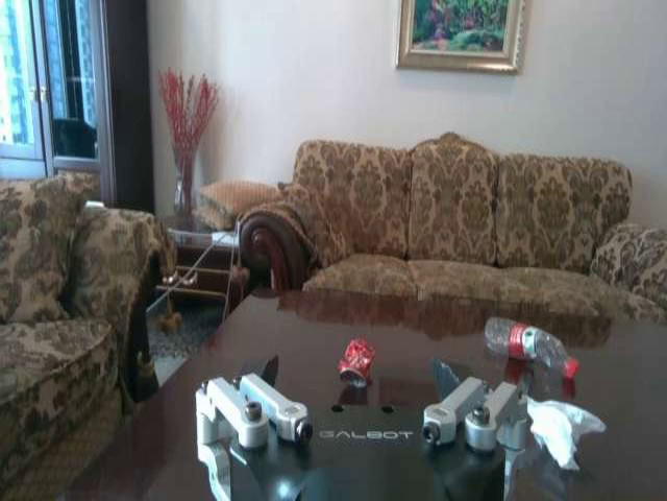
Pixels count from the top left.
**What's the camera's distance to point (416, 113) in inches? Tell me briefly.**
94 in, roughly.

**How far does the red wrapper at (357, 358) lie from the point of view of this shot in inches? Tell me briefly.**
Somewhere near 26 in.

**depth check: point (3, 175) vs the white paper at (563, 428), which is farther
Tell me briefly.**
The farther one is point (3, 175).

